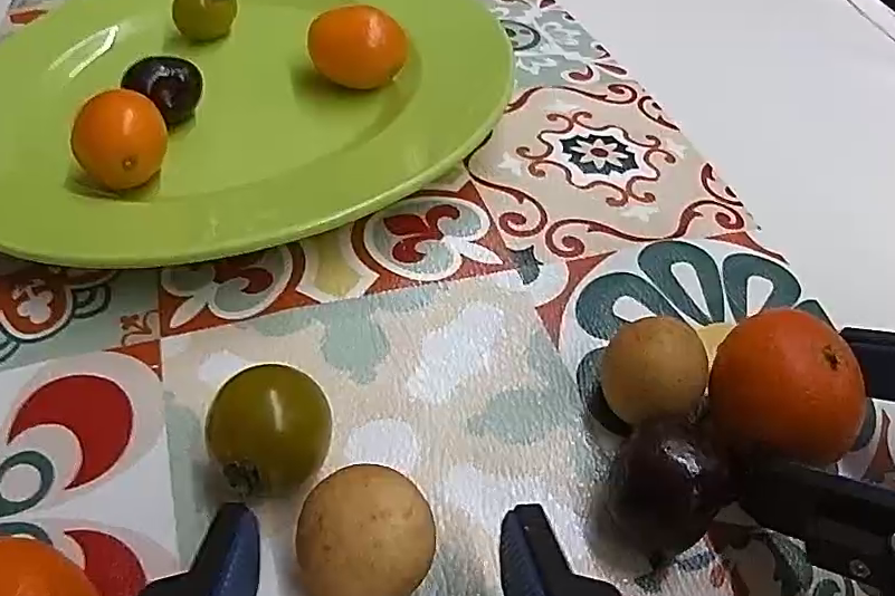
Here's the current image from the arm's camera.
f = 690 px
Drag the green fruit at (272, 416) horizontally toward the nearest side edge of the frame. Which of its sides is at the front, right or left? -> left
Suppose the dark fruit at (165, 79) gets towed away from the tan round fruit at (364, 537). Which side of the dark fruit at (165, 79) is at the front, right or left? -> left
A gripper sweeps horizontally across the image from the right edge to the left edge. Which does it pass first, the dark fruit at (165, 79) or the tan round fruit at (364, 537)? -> the tan round fruit
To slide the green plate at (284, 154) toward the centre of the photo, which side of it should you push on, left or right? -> left
